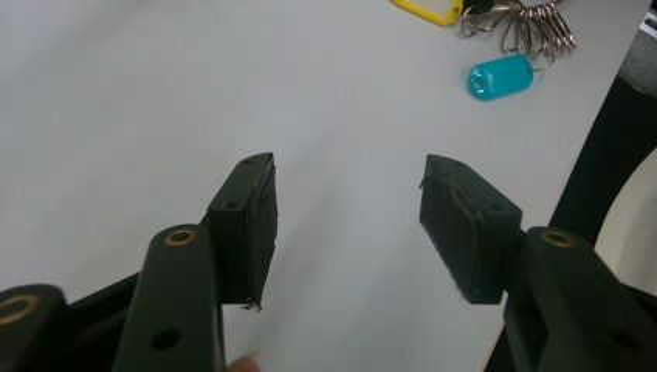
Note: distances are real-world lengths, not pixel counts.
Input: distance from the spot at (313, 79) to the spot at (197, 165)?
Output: Around 7.6 cm
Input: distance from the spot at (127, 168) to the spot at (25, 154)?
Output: Around 4.2 cm
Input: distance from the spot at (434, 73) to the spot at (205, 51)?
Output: Around 13.0 cm
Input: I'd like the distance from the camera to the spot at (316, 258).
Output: Around 15.0 cm
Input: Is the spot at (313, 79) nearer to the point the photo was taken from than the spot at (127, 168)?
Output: No
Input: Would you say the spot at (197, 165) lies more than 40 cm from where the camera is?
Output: No
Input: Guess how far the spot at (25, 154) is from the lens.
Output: Around 14.3 cm
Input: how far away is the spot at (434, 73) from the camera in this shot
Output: Around 19.8 cm
